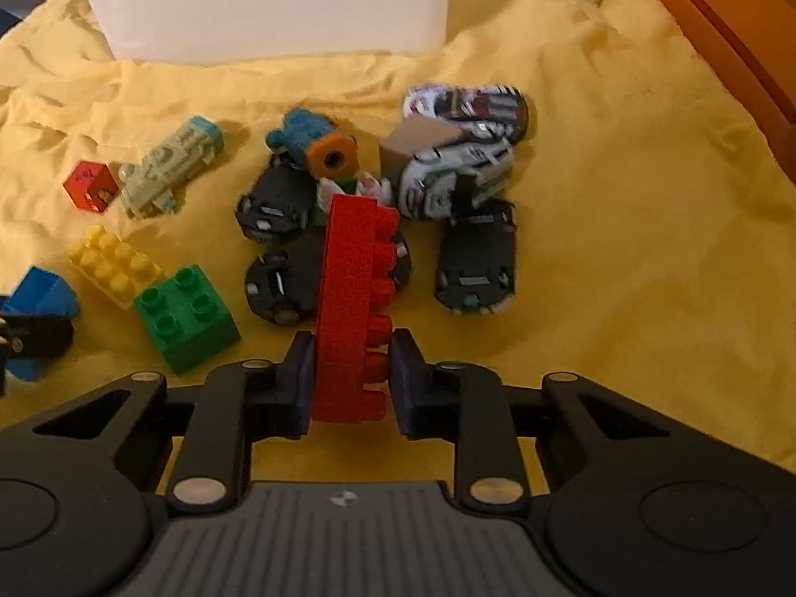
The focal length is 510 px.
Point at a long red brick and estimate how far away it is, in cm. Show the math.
Pixel: (355, 299)
Edge pixels: (346, 423), (364, 196)
Span in the image = sqrt((364 - 346)^2 + (423 - 196)^2) = 228 px
Actual span: about 6.4 cm
Depth = focal length * actual span / span in the image = 510 * 6.4 / 228 = 14.3 cm
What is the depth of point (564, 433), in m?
0.072
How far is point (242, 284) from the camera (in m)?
0.215
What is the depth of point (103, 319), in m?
0.206
